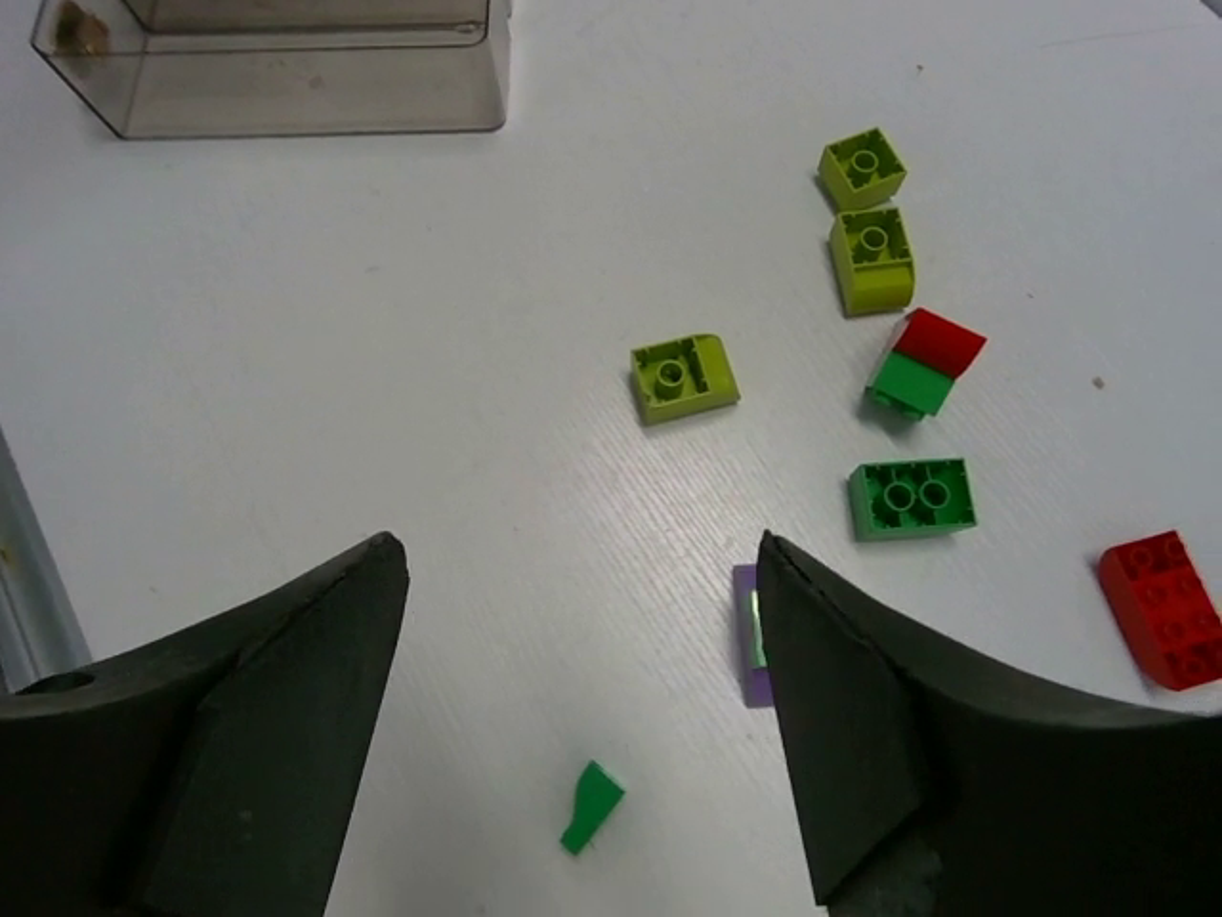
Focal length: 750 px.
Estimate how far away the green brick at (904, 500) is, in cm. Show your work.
Real size: about 5.2 cm
Edge pixels: (852, 504), (970, 496)
Apparent size = sqrt((970 - 852)^2 + (504 - 496)^2) = 118 px
Depth = focal length * real size / apparent size = 750 * 5.2 / 118 = 33.1 cm
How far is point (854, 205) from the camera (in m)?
0.391
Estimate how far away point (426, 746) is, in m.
0.328
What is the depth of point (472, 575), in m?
0.349
